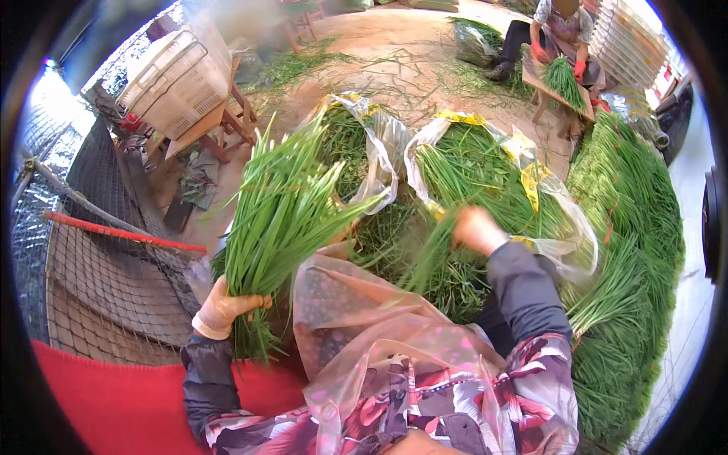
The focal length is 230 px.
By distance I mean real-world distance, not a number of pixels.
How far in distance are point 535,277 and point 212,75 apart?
3.961 ft

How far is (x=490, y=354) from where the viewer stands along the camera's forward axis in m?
0.303

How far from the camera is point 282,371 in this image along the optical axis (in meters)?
0.581

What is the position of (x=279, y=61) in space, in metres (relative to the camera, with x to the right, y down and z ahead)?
(-0.732, -1.384, 1.498)

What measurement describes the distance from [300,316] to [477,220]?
404 mm

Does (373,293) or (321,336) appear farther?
(373,293)

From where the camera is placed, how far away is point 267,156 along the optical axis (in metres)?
0.265

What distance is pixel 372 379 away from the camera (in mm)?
245

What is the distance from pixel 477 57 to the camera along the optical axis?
115.5cm

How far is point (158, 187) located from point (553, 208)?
81.95 inches

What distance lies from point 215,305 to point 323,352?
28.7cm

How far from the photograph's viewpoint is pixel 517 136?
0.580 m

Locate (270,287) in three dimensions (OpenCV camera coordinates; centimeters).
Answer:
(-13.5, 8.6, 30.1)

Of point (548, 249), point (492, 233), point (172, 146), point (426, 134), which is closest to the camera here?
point (492, 233)

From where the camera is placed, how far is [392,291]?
55.8cm

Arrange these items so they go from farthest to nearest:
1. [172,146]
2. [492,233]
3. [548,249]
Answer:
[172,146], [548,249], [492,233]

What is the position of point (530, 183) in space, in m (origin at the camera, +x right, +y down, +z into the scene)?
(0.467, -0.122, 0.537)

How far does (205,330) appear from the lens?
9.36 inches

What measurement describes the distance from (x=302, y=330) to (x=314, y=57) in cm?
193.9

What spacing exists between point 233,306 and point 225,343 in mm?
75

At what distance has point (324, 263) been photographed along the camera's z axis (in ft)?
1.783

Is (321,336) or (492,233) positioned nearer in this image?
(492,233)
